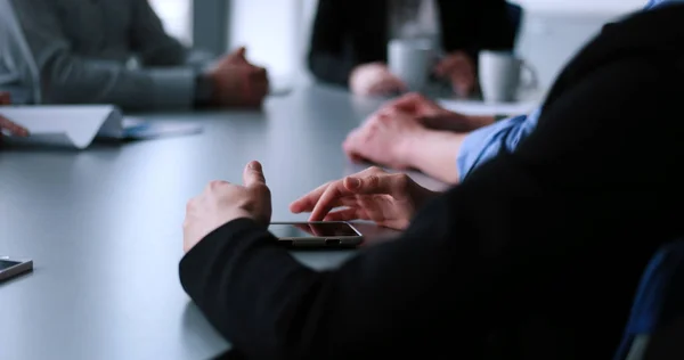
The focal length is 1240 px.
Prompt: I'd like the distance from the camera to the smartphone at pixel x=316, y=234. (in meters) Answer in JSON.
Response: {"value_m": 1.35}

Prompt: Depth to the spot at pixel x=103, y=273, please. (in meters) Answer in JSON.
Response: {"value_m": 1.23}

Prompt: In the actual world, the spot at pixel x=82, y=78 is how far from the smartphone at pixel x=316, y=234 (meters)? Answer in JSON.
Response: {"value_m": 1.14}

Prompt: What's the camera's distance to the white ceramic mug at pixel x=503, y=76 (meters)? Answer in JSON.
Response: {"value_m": 2.66}

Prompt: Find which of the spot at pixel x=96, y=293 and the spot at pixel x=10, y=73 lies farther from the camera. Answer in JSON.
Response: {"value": "spot at pixel x=10, y=73"}

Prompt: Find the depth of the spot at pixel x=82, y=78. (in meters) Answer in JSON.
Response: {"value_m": 2.36}

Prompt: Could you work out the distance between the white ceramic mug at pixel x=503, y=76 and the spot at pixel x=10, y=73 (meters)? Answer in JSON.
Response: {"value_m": 1.02}

